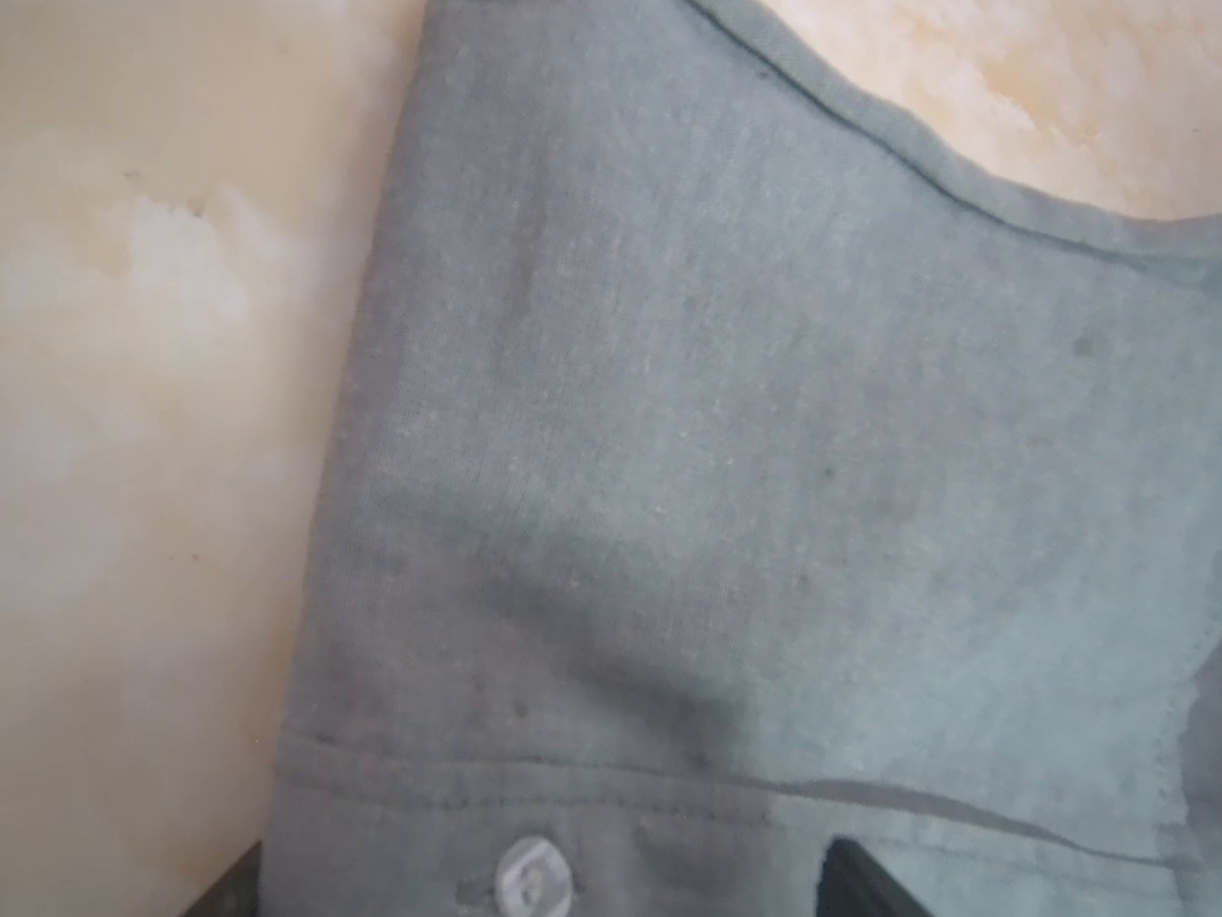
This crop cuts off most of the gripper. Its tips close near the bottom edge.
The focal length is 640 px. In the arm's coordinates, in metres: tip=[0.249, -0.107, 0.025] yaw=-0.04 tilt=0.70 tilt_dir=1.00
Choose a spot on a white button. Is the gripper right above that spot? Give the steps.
White button: at (533, 887)
Going straight down, the gripper lands at: (546, 881)
Error right in the picture ~ -0.005 m
Error up in the picture ~ 0.003 m
Picture right, in the arm's axes = (cos(yaw), sin(yaw)) = (cos(-0.04), sin(-0.04)) = (0.999, -0.040)
Picture up, in the arm's axes = (-sin(yaw), cos(yaw)) = (0.040, 0.999)
Move = error right * picture right + error up * picture up = -0.005 * (0.999, -0.040) + 0.003 * (0.040, 0.999) = (-0.005, 0.003) m
New position = tip + move = (0.249, -0.107) + (-0.005, 0.003) = (0.244, -0.104) m
Length of the move = sqrt((-0.005)**2 + 0.003**2) = 0.006 m
Lined up (within 0.02 m)? 0.006 < 0.02, so yes
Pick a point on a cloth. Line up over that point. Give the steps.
Cloth: at (800, 506)
Going straight down, the gripper lands at: (546, 881)
Error right in the picture ~ 0.042 m
Error up in the picture ~ 0.054 m
Picture right, in the arm's axes = (cos(yaw), sin(yaw)) = (cos(-0.04), sin(-0.04)) = (0.999, -0.040)
Picture up, in the arm's axes = (-sin(yaw), cos(yaw)) = (0.040, 0.999)
Move = error right * picture right + error up * picture up = 0.042 * (0.999, -0.040) + 0.054 * (0.040, 0.999) = (0.044, 0.052) m
New position = tip + move = (0.249, -0.107) + (0.044, 0.052) = (0.293, -0.055) m
Length of the move = sqrt(0.044**2 + 0.052**2) = 0.068 m
Already lined up (within 0.02 m)? 0.068 >= 0.02, so no
